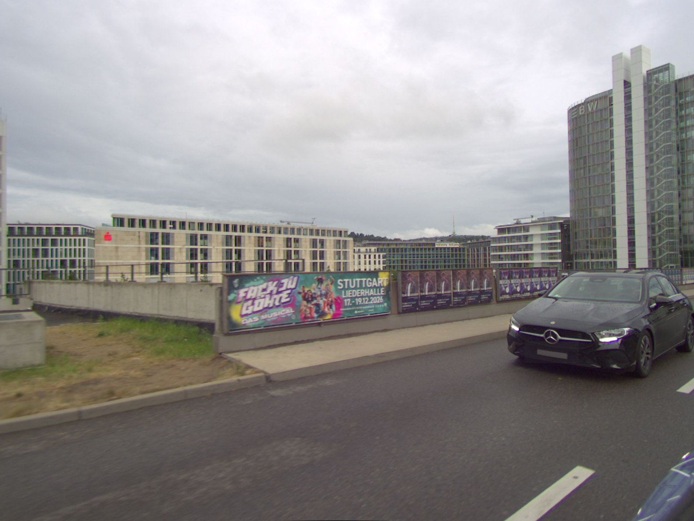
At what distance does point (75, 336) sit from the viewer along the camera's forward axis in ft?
29.1

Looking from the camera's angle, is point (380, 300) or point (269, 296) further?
point (380, 300)

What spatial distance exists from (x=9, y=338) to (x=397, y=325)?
6698 mm

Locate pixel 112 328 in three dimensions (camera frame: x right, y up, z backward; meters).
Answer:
(-5.13, -1.44, -9.35)

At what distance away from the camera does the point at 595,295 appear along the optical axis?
25.6 feet

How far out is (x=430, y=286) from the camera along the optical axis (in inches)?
385

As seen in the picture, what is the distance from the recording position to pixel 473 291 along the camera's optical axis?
1083cm

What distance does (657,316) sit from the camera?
5.96 meters

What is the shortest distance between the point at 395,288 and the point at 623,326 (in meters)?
4.26

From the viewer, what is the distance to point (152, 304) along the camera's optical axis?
10794 millimetres

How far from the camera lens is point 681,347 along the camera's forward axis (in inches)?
305

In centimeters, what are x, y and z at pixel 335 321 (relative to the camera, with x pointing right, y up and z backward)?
(-23, -109, -804)

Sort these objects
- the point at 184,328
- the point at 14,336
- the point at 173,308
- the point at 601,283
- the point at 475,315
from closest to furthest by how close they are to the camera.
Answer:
the point at 14,336, the point at 601,283, the point at 184,328, the point at 173,308, the point at 475,315

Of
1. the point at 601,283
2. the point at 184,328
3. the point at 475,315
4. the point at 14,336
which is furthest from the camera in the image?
the point at 475,315

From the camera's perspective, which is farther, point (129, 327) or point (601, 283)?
point (129, 327)

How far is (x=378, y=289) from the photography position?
870 centimetres

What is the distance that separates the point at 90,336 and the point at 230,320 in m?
4.25

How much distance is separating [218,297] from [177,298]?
4.03 meters

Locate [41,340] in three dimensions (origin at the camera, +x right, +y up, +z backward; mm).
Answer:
(-5777, -1455, -8061)

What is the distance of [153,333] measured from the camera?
8.90 metres

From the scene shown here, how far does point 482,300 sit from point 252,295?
672 cm

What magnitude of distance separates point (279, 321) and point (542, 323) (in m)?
4.00

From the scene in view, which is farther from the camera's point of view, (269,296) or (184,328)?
(184,328)
